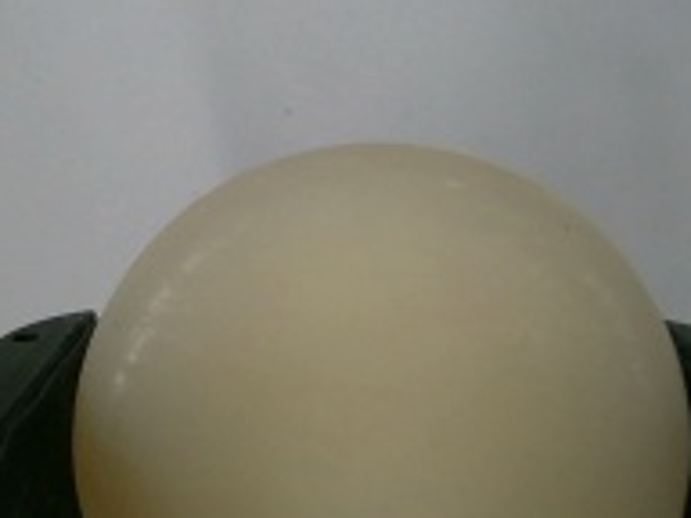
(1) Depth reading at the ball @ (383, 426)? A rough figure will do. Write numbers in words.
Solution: seven centimetres
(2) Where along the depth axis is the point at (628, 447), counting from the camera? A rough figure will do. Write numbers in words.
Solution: eight centimetres
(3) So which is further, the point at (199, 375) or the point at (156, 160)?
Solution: the point at (156, 160)
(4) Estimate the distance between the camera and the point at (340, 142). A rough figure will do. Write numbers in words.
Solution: sixteen centimetres
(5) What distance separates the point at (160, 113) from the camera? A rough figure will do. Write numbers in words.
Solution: sixteen centimetres
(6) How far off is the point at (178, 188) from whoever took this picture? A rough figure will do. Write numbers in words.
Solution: sixteen centimetres
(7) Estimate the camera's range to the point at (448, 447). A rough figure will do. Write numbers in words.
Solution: seven centimetres
